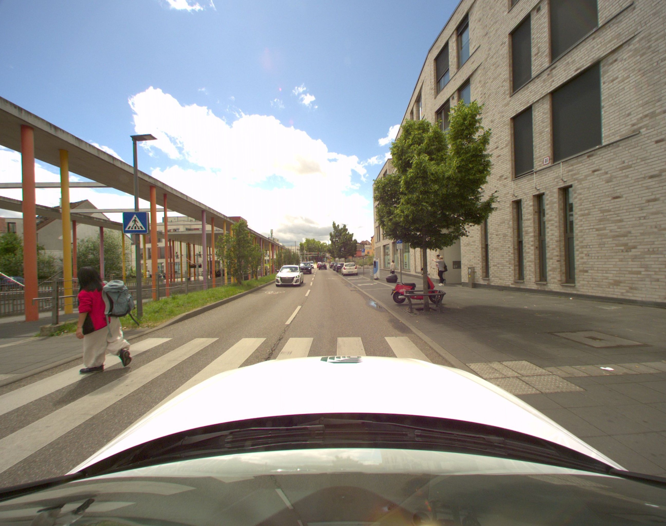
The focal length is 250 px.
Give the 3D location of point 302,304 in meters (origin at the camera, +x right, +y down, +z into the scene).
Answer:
(-1.38, 1.65, 9.76)

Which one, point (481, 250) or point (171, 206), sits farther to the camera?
point (171, 206)

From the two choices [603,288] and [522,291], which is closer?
[603,288]

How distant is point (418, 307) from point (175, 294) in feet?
29.4

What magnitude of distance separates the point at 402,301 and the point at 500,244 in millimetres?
5504

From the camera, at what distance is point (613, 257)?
7091 mm

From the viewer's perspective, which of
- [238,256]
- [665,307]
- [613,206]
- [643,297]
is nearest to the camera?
[665,307]

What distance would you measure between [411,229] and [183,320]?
274 inches

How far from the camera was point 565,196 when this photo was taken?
847cm

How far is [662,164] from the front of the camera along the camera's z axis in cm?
609

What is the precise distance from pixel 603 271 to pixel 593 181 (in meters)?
2.66

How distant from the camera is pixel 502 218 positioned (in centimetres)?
1070

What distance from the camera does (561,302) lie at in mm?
7671

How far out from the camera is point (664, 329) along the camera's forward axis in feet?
15.2

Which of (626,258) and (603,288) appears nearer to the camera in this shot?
(626,258)

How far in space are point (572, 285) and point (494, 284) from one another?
3.19 metres

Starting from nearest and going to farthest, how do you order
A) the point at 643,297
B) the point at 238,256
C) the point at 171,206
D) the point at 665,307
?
the point at 665,307, the point at 643,297, the point at 238,256, the point at 171,206

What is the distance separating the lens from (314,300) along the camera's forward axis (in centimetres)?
1061

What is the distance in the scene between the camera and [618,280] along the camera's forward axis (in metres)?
7.02

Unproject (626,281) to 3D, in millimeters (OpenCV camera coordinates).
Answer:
(7913, 539, 6827)

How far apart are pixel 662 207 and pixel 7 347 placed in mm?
14906

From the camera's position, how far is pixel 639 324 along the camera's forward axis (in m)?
5.02

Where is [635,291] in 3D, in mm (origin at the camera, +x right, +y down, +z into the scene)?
(7944, 798, 6658)
